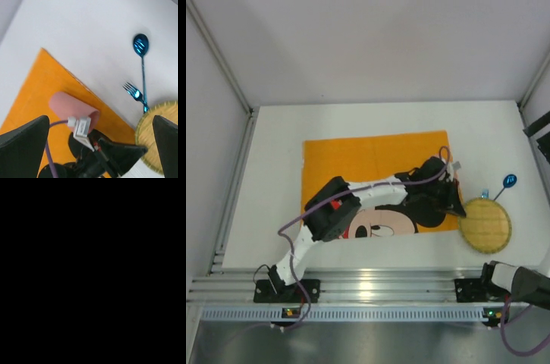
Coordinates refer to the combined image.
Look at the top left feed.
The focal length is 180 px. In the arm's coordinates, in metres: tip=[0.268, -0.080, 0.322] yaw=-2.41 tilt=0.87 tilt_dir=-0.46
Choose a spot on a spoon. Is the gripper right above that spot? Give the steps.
Spoon: at (143, 71)
Going straight down, the gripper lands at: (153, 91)
Gap right in the picture ≈ -0.025 m
Gap up in the picture ≈ 0.050 m
Picture right, in the arm's axes = (cos(yaw), sin(yaw)) = (cos(-2.41), sin(-2.41)) = (-0.744, -0.668)
Picture up, in the arm's axes = (-sin(yaw), cos(yaw)) = (0.668, -0.744)
Move = gap right × picture right + gap up × picture up = -0.025 × (-0.744, -0.668) + 0.050 × (0.668, -0.744) = (0.052, -0.021) m
Goal = tip + move = (0.268, -0.080) + (0.052, -0.021) = (0.320, -0.101) m
Distance to move = √(0.052² + (-0.021)²) = 0.056 m
Lined up (within 0.02 m)? 0.056 ≥ 0.02, so no
